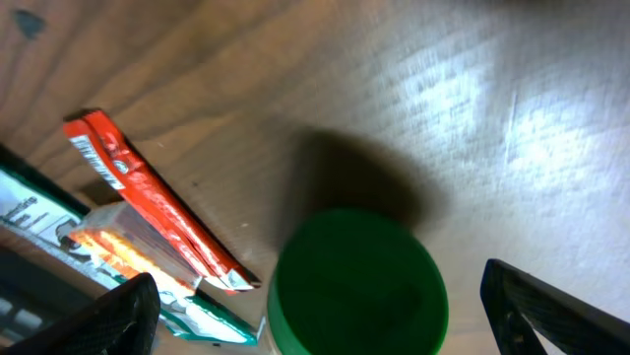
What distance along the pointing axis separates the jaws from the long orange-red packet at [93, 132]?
Around 7.4cm forward.
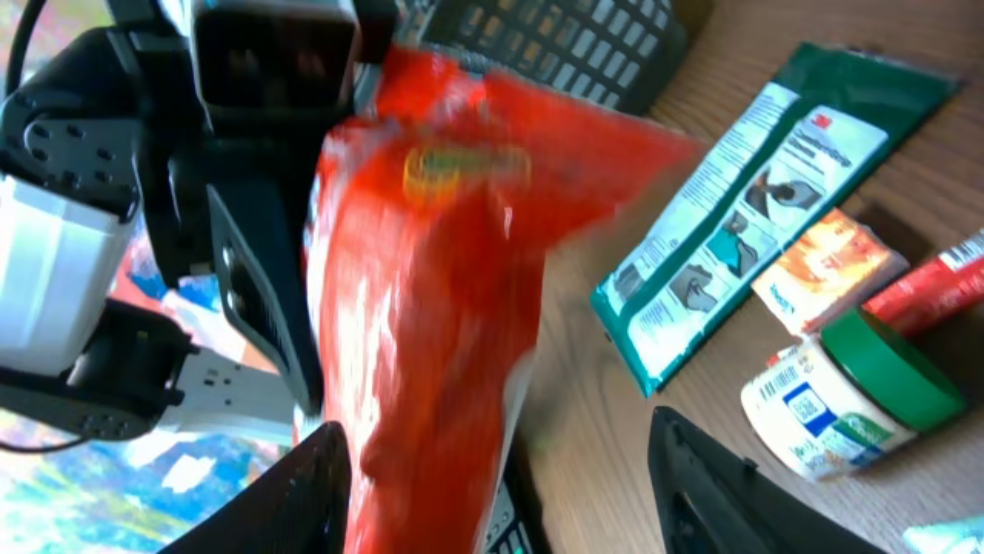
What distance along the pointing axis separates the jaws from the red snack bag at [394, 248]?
Around 2.0cm forward.
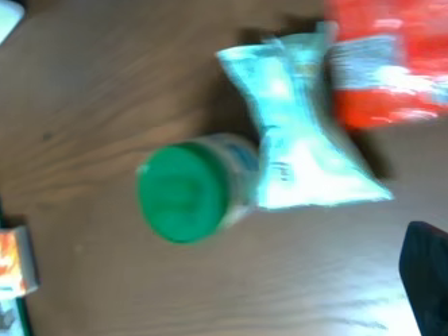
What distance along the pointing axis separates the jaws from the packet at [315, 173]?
Around 17.4cm forward.
